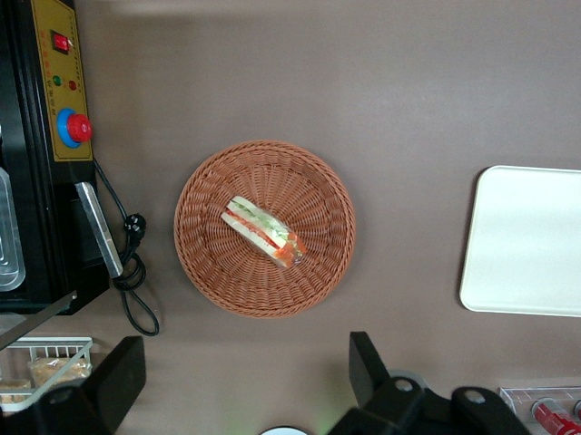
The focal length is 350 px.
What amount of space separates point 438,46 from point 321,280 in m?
0.430

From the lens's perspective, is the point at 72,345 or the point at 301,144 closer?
the point at 301,144

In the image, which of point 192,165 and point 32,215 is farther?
point 192,165

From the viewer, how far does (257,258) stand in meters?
0.616

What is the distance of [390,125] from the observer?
0.591 m

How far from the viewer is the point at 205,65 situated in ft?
1.900

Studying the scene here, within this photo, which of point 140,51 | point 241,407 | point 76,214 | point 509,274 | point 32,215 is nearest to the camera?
point 32,215

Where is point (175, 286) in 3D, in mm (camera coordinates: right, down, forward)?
(-215, 118, 644)

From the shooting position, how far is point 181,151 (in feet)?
1.978

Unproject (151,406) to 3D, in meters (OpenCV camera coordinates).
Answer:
(-0.279, 0.362, 0.687)

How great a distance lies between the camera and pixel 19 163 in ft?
1.482

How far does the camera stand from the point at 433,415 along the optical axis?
99mm

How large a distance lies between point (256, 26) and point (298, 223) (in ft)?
1.080

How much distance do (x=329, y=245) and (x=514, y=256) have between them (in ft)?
1.098

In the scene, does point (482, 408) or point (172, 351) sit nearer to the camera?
point (482, 408)

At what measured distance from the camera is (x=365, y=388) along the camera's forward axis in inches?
4.80

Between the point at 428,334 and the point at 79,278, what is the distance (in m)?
0.607

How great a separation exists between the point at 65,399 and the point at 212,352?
0.607 metres

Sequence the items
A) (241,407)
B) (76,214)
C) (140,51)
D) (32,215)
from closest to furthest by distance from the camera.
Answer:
1. (32,215)
2. (76,214)
3. (140,51)
4. (241,407)

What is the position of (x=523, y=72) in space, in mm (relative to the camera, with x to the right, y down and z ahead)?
(378, -247, 574)

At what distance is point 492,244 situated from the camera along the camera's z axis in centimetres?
62.0

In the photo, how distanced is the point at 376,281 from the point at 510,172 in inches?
11.67

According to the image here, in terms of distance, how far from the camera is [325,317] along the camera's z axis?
0.651 m
